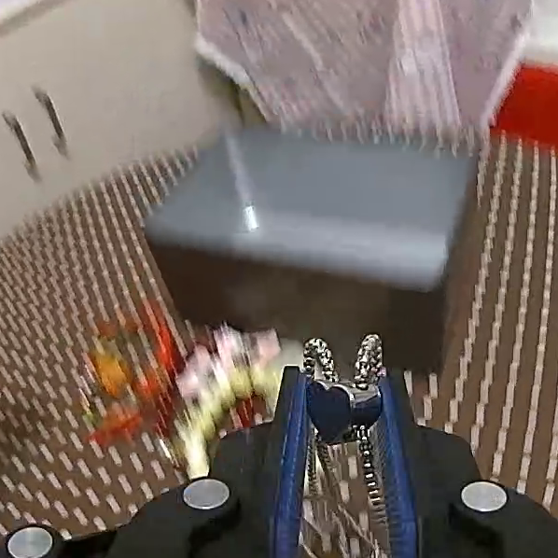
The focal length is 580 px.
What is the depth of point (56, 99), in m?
0.821
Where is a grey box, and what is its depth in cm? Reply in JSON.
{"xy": [296, 236], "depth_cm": 23.9}
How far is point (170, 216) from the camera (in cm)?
26.1
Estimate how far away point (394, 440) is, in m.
0.092
